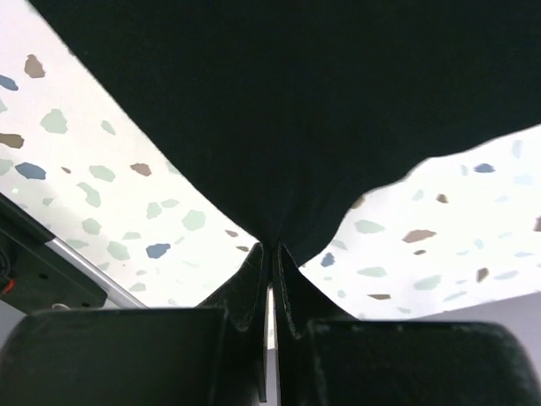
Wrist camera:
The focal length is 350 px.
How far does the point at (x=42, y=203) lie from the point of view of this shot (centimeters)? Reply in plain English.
Measured from the camera, the point at (x=42, y=203) is 21.5 centimeters away.
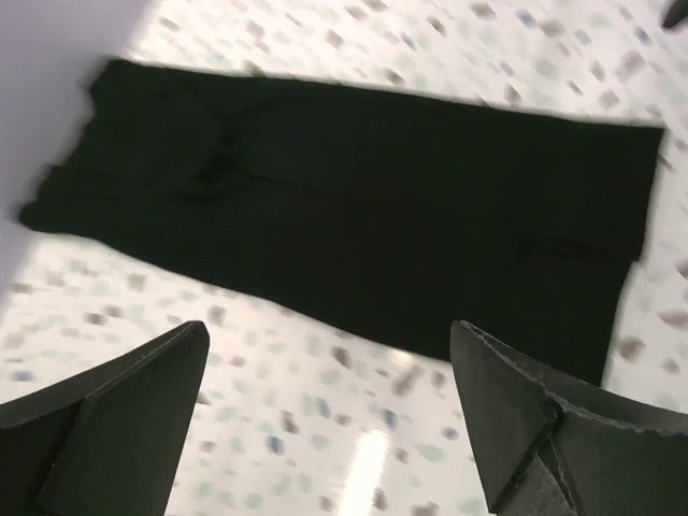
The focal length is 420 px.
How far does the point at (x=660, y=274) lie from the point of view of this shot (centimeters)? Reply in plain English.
Measured from the camera, the point at (x=660, y=274) is 32.9 centimeters away.
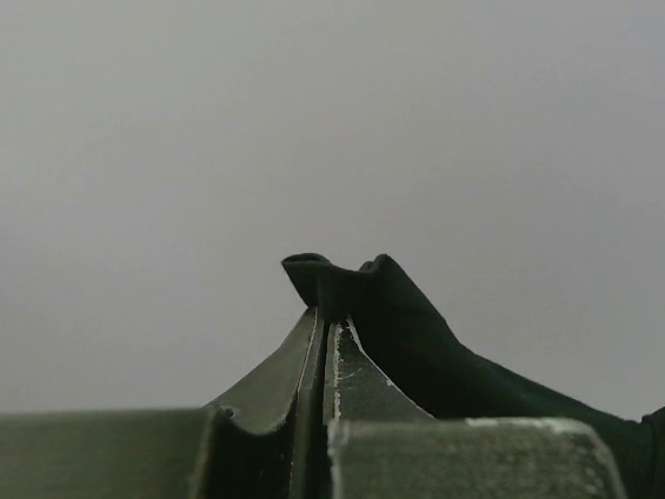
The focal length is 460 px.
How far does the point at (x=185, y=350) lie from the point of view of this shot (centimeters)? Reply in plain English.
Measured from the camera, the point at (x=185, y=350) is 45.9 centimeters away.
